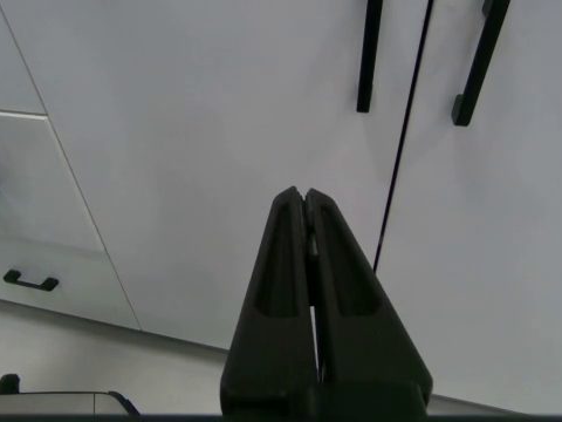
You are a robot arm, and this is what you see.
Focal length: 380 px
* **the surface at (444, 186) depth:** 0.381 m.
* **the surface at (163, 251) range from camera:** 0.540 m.
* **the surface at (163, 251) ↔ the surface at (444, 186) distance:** 0.378 m.
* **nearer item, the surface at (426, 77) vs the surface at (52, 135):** The surface at (426, 77).
